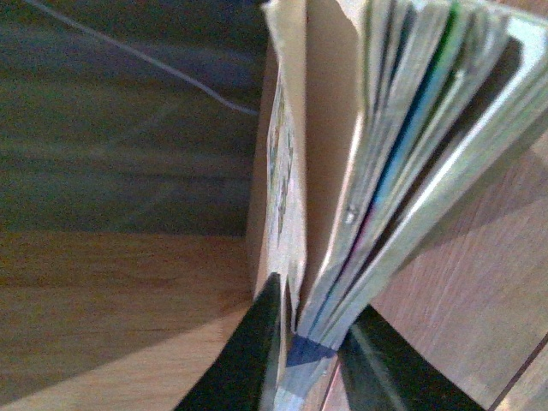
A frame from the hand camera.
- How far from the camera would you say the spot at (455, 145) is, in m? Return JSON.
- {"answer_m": 0.064}
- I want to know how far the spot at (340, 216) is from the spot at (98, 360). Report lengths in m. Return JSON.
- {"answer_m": 0.303}
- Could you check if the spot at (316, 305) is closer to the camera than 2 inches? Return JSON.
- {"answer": false}
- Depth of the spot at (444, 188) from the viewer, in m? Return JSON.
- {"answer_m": 0.066}
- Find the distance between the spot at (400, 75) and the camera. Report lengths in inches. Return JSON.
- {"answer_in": 2.4}
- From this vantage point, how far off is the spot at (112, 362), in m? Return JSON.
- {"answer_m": 0.289}
